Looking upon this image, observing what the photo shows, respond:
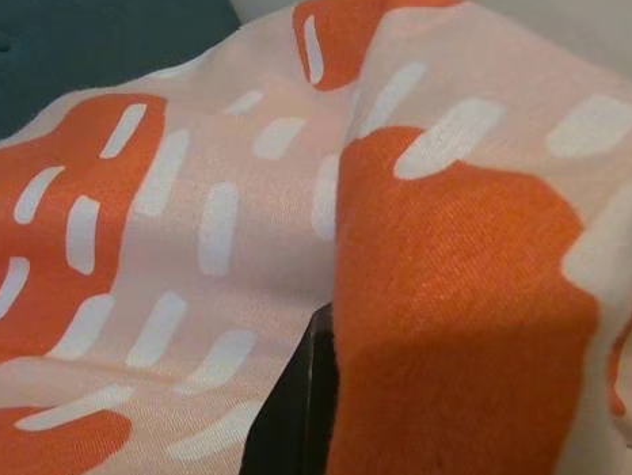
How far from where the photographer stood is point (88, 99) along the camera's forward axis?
153 mm

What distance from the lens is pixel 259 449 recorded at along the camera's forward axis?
67mm

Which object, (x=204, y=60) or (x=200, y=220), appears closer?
(x=200, y=220)

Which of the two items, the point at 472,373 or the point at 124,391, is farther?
the point at 124,391

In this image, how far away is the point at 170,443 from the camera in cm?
9.0

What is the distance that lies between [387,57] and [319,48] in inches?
1.47

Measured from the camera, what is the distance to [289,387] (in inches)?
2.88

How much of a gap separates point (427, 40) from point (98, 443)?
86 millimetres

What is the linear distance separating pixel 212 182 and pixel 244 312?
0.028 metres

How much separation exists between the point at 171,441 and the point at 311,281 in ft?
0.121

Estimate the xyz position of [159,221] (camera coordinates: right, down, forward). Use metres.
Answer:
(-0.033, -0.003, 0.119)

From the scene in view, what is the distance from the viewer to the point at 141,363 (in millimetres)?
119

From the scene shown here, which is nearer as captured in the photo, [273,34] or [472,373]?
[472,373]

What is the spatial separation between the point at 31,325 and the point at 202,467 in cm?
6.8

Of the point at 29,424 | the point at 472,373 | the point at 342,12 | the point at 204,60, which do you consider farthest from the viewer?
the point at 204,60

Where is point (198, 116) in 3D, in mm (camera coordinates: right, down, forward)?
(-28, -29, 134)

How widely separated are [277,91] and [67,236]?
0.190ft

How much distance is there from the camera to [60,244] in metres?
0.127

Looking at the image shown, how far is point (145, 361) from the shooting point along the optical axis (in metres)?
0.119

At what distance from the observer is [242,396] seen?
4.03 inches

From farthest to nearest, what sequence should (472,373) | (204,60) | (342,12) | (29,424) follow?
(204,60) → (342,12) → (29,424) → (472,373)

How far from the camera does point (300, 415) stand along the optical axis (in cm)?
7.0

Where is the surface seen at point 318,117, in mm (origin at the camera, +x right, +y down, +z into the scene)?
(0, -26, 123)
